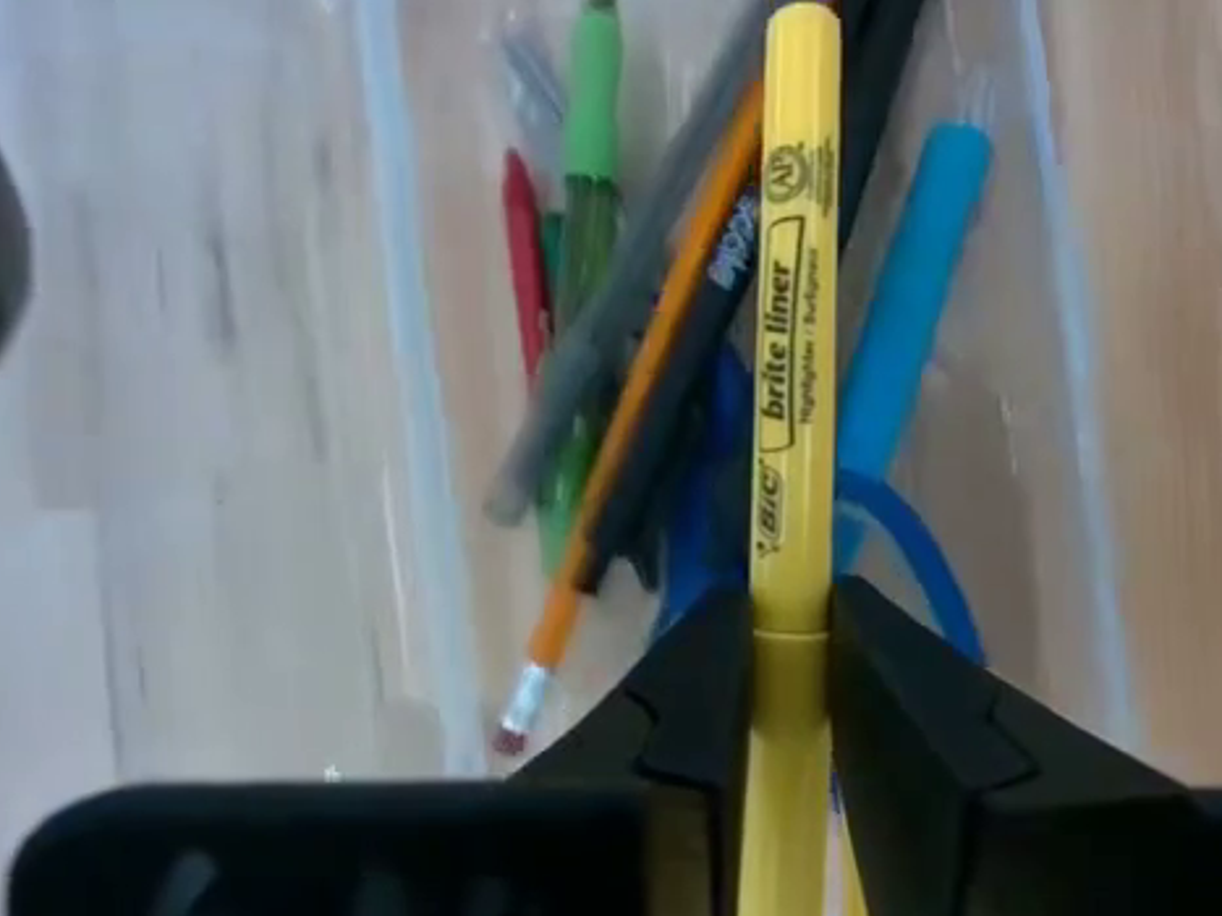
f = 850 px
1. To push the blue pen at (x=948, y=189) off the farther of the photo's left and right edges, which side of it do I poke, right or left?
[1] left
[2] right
[2]
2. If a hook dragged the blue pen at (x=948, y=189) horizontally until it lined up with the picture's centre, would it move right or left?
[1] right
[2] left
[2]
